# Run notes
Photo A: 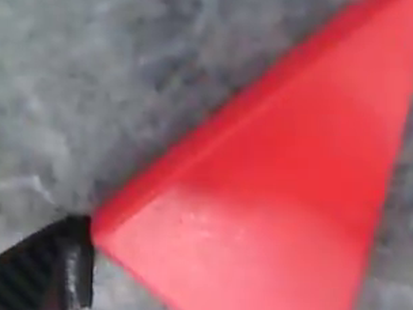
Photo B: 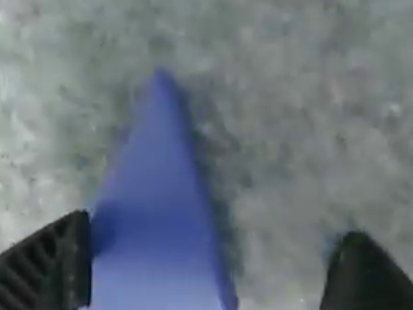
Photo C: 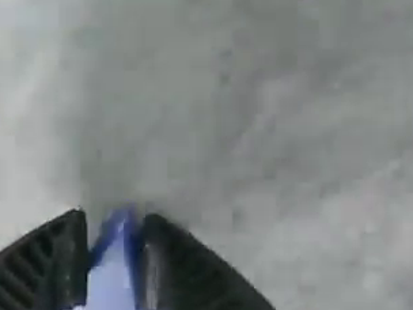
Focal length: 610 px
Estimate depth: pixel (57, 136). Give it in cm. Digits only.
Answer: 11.8
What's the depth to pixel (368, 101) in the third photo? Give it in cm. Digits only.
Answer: 11.8
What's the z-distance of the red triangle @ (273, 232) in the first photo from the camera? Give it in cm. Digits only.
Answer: 11.1
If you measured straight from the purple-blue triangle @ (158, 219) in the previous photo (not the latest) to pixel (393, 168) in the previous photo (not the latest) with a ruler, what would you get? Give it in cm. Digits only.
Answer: 4.5
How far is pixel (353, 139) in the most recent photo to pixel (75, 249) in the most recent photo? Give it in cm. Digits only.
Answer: 5.7
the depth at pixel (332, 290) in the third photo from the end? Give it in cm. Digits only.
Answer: 11.8
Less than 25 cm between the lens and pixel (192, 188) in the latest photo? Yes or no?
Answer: yes
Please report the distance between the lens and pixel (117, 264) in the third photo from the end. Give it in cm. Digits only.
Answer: 11.2
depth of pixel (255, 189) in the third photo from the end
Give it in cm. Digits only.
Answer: 10.6
